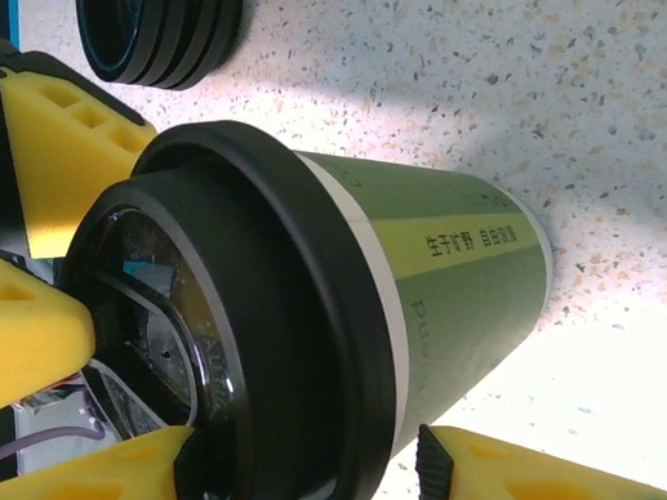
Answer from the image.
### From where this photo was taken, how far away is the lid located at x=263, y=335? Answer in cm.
7.6 centimeters

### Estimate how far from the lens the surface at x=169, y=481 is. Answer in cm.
7.1 centimeters

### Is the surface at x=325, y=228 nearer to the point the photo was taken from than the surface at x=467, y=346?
Yep

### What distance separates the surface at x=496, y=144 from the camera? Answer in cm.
17.3 centimeters

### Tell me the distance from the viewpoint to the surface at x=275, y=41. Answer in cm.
24.3 centimeters

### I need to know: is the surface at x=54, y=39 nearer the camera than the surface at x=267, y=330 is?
Nope

